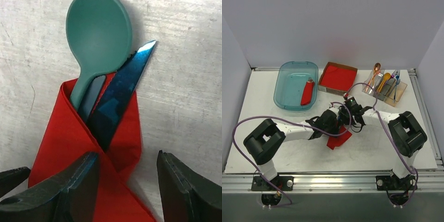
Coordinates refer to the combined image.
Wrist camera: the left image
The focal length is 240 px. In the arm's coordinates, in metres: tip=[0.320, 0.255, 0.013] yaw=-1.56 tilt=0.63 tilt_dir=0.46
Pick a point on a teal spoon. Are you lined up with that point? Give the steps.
Teal spoon: pixel (99, 34)
Where the gripper would land if it went straight down: (127, 150)
Gap right in the picture ~ -0.013 m
Gap up in the picture ~ 0.070 m
Picture right, in the arm's axes = (cos(yaw), sin(yaw)) = (cos(-1.56), sin(-1.56)) = (0.011, -1.000)
Picture up, in the arm's axes = (-sin(yaw), cos(yaw)) = (1.000, 0.011)
Move = gap right * picture right + gap up * picture up = -0.013 * (0.011, -1.000) + 0.070 * (1.000, 0.011) = (0.070, 0.014) m
Goal = tip + move = (0.320, 0.255) + (0.070, 0.014) = (0.390, 0.269) m
Distance to move = sqrt(0.070**2 + 0.014**2) = 0.071 m
Lined up (within 0.02 m)? 0.071 >= 0.02, so no
